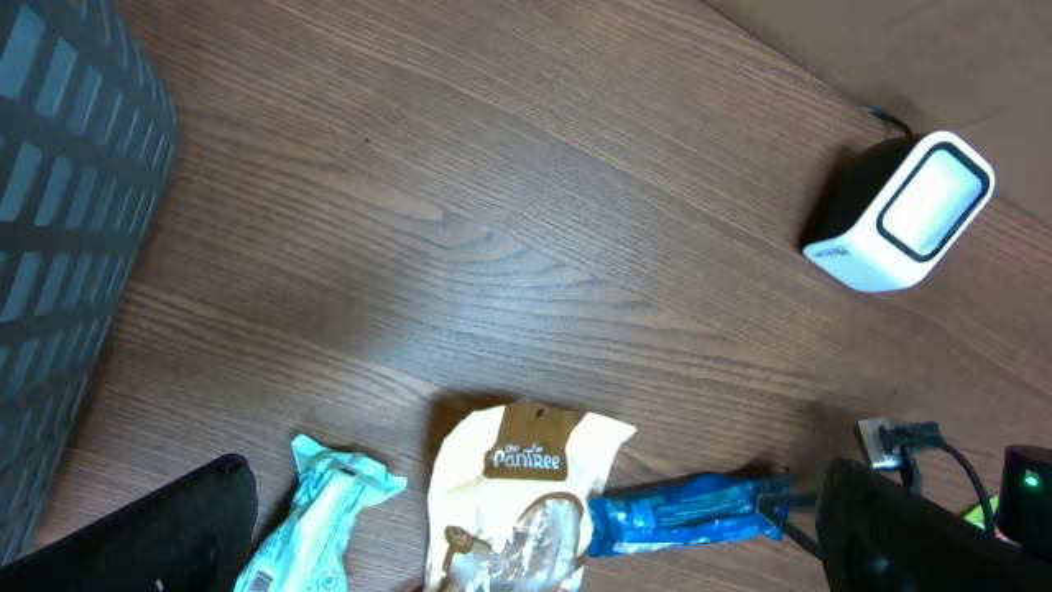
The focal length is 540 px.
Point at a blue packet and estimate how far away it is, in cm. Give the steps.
Pixel: (696, 512)
Endpoints: (686, 482), (692, 544)
Span in the image = √((692 - 686)² + (544 - 482)²) = 62 px
True span ≈ 4.8 cm
Distance = focal length · true span / span in the image = 540 · 4.8 / 62 = 41.8 cm
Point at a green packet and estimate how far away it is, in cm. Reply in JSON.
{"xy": [349, 484], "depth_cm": 34.3}
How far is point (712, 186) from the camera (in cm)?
46.2
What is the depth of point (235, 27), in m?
0.355
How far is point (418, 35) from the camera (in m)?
0.388
